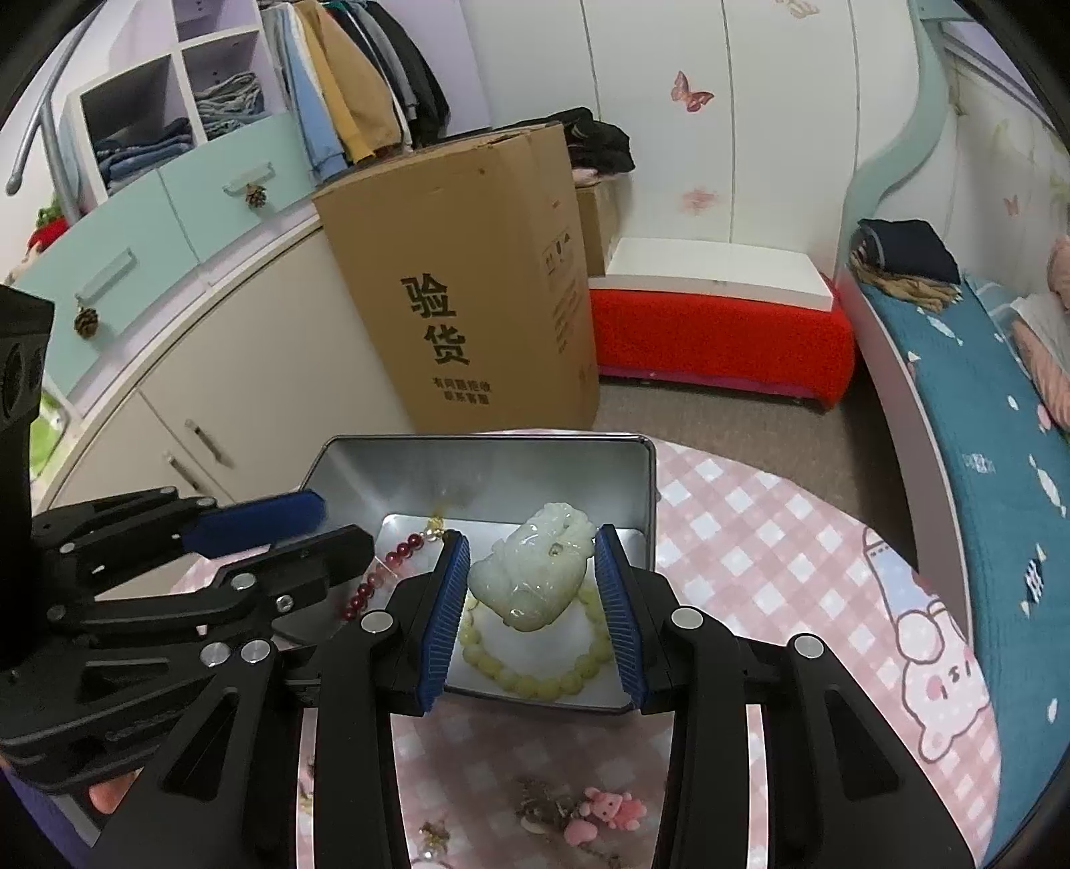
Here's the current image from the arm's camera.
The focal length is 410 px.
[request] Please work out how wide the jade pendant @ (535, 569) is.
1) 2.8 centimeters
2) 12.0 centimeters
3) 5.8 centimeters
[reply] 1
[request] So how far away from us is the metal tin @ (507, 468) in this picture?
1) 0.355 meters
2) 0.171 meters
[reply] 2
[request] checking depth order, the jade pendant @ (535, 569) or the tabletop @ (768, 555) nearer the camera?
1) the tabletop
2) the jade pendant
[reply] 2
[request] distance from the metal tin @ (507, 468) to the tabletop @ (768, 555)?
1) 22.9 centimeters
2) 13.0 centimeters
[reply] 2
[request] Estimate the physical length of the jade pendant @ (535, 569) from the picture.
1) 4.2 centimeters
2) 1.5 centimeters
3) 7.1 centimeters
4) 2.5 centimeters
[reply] 1
